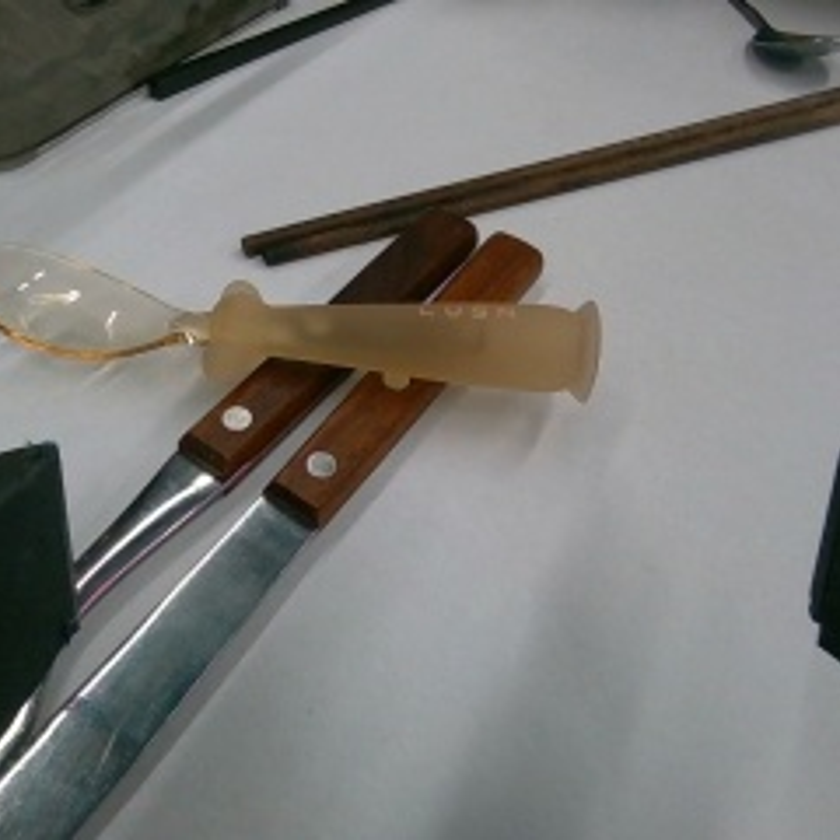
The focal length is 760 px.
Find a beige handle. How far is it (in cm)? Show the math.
Position in the image: (495, 344)
Edges: (203, 332), (595, 352)
Size in the image = √((595 − 203)² + (352 − 332)²) = 393 px
True size ≈ 7.9 cm
Depth = focal length × true size / size in the image = 760 × 7.9 / 393 = 15.3 cm
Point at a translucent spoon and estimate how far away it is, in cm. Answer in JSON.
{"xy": [57, 306], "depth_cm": 15.8}
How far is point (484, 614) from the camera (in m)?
0.139
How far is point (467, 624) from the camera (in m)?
0.138
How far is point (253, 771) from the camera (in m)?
0.119
